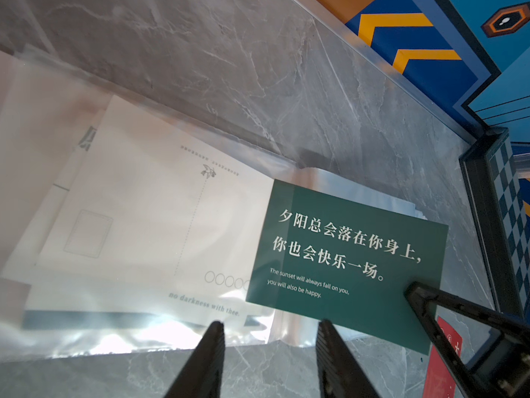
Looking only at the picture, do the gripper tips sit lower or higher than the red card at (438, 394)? Higher
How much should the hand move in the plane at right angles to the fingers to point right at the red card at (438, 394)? 23.7 centimetres to the right / 31.5 centimetres down
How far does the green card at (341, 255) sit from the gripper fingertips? About 12.1 centimetres
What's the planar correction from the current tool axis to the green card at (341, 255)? 5.5 centimetres to the right / 4.6 centimetres down
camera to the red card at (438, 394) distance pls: About 35.8 centimetres
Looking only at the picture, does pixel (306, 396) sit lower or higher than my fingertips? Lower
